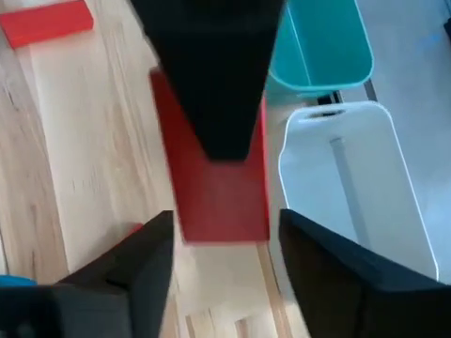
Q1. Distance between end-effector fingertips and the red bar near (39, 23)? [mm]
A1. The distance from the fingertips to the red bar near (39, 23) is 267 mm.

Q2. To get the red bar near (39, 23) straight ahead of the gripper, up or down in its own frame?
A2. For pointing at the red bar near (39, 23), the required vertical shift in the end effector's frame is up.

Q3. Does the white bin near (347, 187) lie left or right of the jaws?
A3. Relative to the end effector, the white bin near (347, 187) falls on the right.

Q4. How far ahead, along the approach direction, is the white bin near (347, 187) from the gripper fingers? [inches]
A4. The fingertips would come level with the white bin near (347, 187) after a forward move of 9.9 in.

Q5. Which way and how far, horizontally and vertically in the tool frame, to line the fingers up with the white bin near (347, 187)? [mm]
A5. To line the gripper up with the white bin near (347, 187) in its own frame, it should move 170 mm right and 97 mm down.

